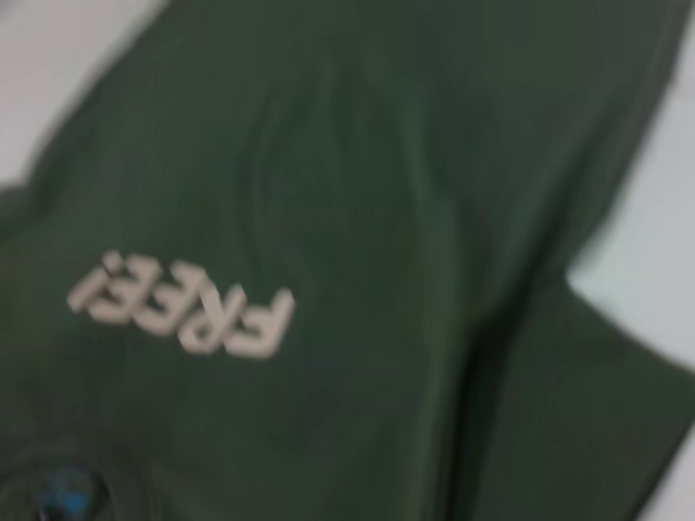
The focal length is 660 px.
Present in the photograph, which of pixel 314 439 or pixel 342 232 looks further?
pixel 342 232

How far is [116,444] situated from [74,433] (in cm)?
3.6

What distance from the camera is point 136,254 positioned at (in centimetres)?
50.1

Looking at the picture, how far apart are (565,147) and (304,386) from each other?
226 millimetres

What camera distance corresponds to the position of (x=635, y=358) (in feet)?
1.083

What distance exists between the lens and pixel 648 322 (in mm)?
340

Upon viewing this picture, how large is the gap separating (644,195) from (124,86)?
500mm

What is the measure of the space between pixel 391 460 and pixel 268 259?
6.76 inches

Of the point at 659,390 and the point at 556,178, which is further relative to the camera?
the point at 556,178

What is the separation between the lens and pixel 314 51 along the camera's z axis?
1.929 ft

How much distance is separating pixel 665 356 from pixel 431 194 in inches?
6.94

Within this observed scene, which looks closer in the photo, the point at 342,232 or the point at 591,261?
the point at 591,261

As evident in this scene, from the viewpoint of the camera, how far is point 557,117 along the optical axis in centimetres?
44.5

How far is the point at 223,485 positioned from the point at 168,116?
1.190 feet

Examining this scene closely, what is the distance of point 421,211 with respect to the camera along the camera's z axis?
0.432 metres

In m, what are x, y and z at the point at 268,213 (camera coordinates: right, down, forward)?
(-0.062, -0.037, 0.479)

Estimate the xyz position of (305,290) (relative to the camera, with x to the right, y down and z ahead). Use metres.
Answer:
(-0.031, 0.017, 0.422)

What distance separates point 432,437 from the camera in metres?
0.330

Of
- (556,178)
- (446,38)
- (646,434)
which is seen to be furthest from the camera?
(446,38)

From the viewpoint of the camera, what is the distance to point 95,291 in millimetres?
488

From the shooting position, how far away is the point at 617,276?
0.361 metres

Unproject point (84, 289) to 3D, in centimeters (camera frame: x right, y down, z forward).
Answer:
(-20.1, 1.9, 49.4)

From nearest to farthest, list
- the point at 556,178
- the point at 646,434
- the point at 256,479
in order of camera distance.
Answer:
1. the point at 646,434
2. the point at 256,479
3. the point at 556,178
